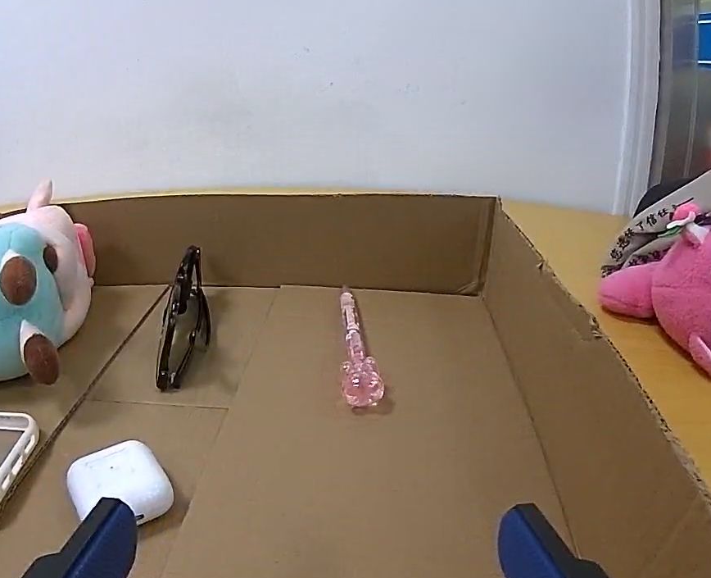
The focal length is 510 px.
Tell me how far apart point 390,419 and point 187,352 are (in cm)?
13.7

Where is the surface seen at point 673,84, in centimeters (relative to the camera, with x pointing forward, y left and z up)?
(77.9, -61.6, 42.0)

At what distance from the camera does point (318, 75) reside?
2.737 feet

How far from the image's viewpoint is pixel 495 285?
1.229 ft

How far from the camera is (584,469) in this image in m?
0.191

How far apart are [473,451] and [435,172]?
28.64 inches

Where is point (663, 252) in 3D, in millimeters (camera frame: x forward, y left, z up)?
(476, -335, 51)

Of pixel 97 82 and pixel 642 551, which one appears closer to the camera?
pixel 642 551

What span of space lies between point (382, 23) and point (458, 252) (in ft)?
1.924

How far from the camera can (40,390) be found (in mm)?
265

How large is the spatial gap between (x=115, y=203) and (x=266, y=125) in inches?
20.93

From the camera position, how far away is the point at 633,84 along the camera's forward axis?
32.05 inches

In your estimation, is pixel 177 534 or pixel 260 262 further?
pixel 260 262

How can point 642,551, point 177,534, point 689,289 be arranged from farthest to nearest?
point 689,289 > point 177,534 > point 642,551

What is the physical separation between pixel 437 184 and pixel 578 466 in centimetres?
76.4

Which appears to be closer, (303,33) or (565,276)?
(565,276)

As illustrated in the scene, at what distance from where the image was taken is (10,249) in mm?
242

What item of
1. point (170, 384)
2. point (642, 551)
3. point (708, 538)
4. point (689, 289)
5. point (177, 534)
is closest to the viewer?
point (708, 538)

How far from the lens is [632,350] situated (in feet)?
1.206

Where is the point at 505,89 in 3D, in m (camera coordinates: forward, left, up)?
(0.837, -0.273, 0.366)

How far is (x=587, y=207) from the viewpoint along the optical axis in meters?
0.917

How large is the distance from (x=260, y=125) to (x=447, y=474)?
30.70 inches

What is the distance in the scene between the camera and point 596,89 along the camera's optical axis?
829 mm
